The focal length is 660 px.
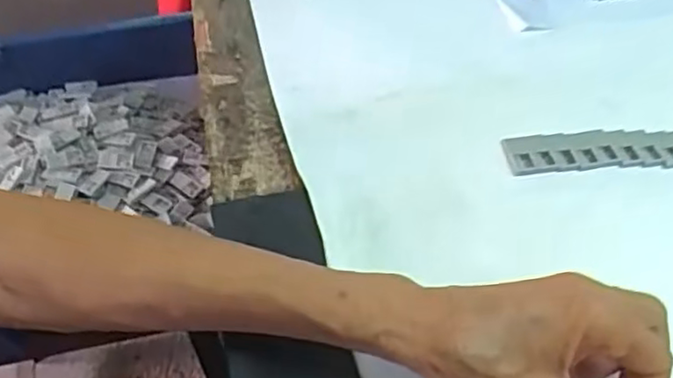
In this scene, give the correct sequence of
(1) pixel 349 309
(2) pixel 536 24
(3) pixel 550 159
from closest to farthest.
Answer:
(1) pixel 349 309 < (3) pixel 550 159 < (2) pixel 536 24

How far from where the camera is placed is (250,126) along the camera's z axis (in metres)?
0.418

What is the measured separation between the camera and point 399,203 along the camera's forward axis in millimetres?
396

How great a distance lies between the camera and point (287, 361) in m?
0.307

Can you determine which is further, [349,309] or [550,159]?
[550,159]

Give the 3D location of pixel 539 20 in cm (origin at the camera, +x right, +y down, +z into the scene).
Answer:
(14.5, -12.0, 47.9)

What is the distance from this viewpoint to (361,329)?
257mm

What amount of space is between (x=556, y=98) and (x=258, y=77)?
19.5 cm

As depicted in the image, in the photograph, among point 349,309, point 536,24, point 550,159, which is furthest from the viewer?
point 536,24

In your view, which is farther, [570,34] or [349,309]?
[570,34]

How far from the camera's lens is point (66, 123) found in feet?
2.023

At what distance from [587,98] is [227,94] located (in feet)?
0.780

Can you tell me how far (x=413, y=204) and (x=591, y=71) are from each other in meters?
0.171

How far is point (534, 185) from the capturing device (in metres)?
0.387

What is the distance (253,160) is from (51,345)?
250mm

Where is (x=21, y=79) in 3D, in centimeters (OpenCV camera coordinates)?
(-30.7, -10.6, 67.1)

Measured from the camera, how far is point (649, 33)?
1.620ft

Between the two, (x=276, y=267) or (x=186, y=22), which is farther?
(x=186, y=22)

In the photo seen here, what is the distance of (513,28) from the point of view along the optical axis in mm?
470

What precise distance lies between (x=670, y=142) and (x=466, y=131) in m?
0.126

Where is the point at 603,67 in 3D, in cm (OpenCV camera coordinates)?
(18.7, -8.5, 46.4)

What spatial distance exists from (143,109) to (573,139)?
1.376 feet

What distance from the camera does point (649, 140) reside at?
40.5 centimetres
